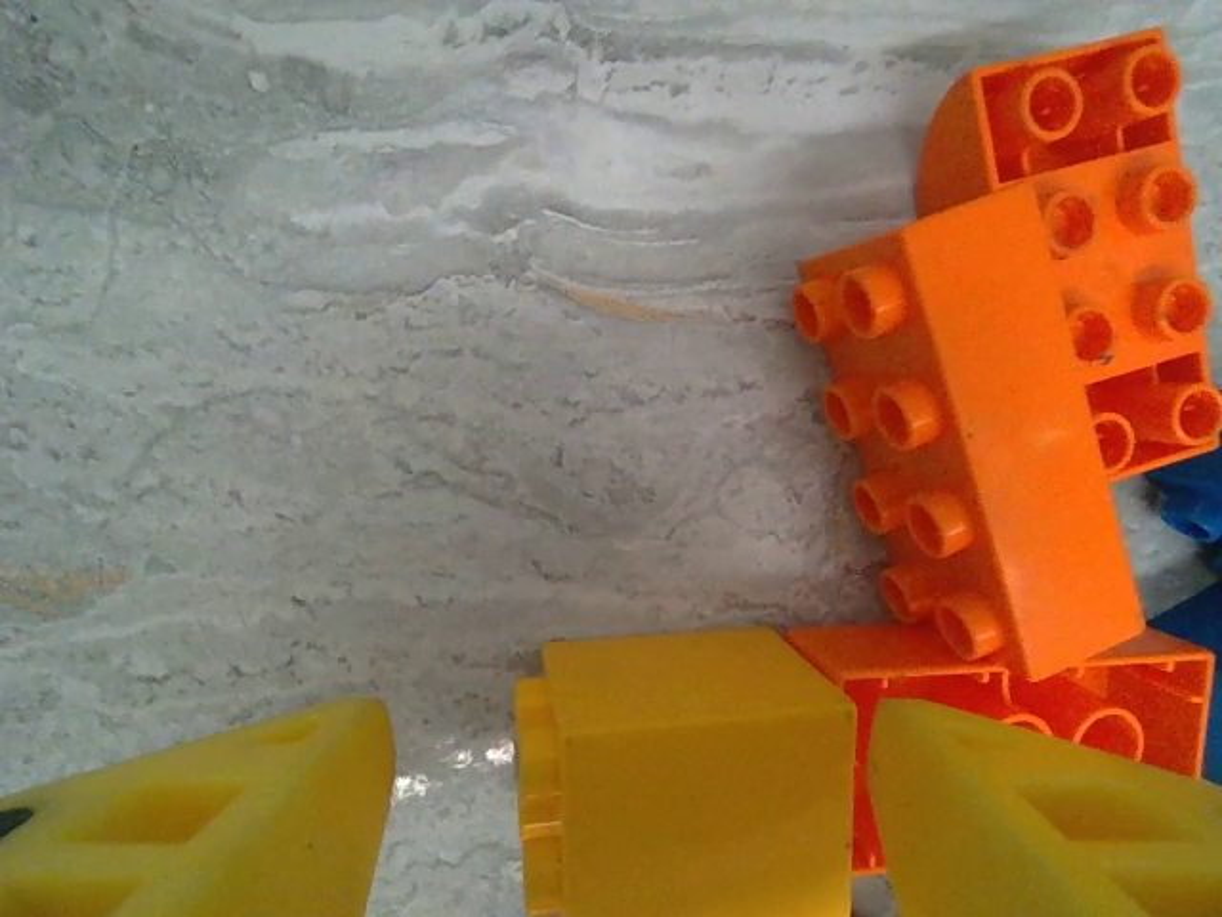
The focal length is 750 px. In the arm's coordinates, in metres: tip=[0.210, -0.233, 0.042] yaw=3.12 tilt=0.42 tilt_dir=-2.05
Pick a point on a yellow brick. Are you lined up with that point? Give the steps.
Yellow brick: pixel (688, 767)
Going straight down, the gripper lands at: (630, 741)
Error right in the picture ≈ 0.007 m
Error up in the picture ≈ -0.003 m
Picture right, in the arm's axes = (cos(yaw), sin(yaw)) = (cos(3.12), sin(3.12)) = (-1.000, 0.022)
Picture up, in the arm's axes = (-sin(yaw), cos(yaw)) = (-0.022, -1.000)
Move = error right * picture right + error up * picture up = 0.007 * (-1.000, 0.022) + (-0.003) * (-0.022, -1.000) = (-0.007, 0.003) m
Goal = tip + move = (0.210, -0.233) + (-0.007, 0.003) = (0.203, -0.230) m
Length of the move = sqrt((-0.007)^2 + 0.003^2) = 0.008 m
Lined up (within 0.02 m)? 0.008 < 0.02, so yes
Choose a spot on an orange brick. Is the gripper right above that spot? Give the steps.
Orange brick: pixel (984, 449)
Going straight down, the gripper lands at: (630, 741)
Error right in the picture ≈ 0.045 m
Error up in the picture ≈ 0.035 m
Picture right, in the arm's axes = (cos(yaw), sin(yaw)) = (cos(3.12), sin(3.12)) = (-1.000, 0.022)
Picture up, in the arm's axes = (-sin(yaw), cos(yaw)) = (-0.022, -1.000)
Move = error right * picture right + error up * picture up = 0.045 * (-1.000, 0.022) + 0.035 * (-0.022, -1.000) = (-0.046, -0.034) m
Goal = tip + move = (0.210, -0.233) + (-0.046, -0.034) = (0.164, -0.267) m
Length of the move = sqrt((-0.046)^2 + (-0.034)^2) = 0.057 m
Lined up (within 0.02 m)? 0.057 >= 0.02, so no
